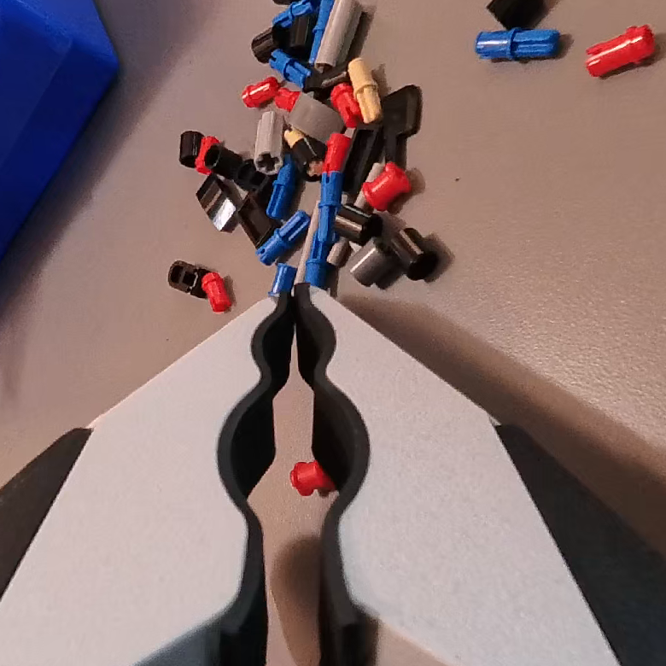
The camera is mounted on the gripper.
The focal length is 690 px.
Pixel (405, 472) — depth, in cm? Leave out the unit.
Answer: 8.7
Pixel (563, 273) — depth, in cm? Leave out the unit.
Answer: 12.2
Pixel (622, 19) — depth, in cm? Leave out the unit.
Answer: 12.7
Pixel (137, 123) — depth, in cm? Leave out the unit.
Answer: 23.6
